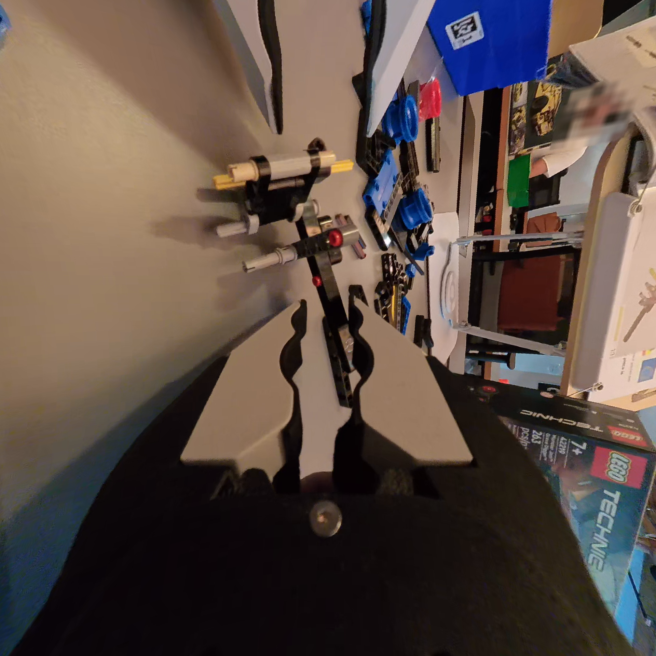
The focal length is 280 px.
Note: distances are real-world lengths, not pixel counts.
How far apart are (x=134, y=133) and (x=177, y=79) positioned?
28mm

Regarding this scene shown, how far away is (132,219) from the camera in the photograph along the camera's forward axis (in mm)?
89

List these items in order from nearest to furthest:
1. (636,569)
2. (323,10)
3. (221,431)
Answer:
(221,431)
(323,10)
(636,569)

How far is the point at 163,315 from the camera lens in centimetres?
9.9

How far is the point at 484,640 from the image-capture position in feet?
0.12

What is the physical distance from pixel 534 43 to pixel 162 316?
1.520ft

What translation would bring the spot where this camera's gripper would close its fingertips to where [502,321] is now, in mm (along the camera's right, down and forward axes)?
(820, -16, 1140)

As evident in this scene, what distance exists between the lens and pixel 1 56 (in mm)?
65

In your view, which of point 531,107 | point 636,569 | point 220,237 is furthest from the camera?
point 636,569

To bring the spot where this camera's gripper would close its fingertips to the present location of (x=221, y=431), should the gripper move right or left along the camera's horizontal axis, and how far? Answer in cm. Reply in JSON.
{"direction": "left", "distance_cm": 2.7}

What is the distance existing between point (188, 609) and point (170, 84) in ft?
0.46

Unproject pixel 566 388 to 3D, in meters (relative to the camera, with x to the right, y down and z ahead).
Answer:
(0.292, 0.075, 0.336)

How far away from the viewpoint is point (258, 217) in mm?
113

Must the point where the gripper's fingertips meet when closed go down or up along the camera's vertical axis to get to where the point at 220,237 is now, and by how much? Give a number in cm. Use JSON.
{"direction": "up", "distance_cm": 2.3}

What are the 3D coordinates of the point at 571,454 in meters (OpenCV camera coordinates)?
(0.217, 0.113, 0.246)

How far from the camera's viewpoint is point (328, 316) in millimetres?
145

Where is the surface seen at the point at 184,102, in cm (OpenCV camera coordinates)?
(-5.2, -8.2, 10.0)

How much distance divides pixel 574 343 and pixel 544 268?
1118mm

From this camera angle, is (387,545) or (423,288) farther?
(423,288)

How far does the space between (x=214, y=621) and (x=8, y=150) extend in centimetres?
10.9

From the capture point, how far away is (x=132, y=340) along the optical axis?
9.2 centimetres

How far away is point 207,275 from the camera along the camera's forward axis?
0.11m

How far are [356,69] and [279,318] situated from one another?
19.1 centimetres

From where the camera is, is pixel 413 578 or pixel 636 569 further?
pixel 636 569

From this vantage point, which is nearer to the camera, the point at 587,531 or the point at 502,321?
the point at 587,531

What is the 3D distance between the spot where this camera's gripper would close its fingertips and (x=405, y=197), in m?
0.16

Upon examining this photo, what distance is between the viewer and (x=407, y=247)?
278mm
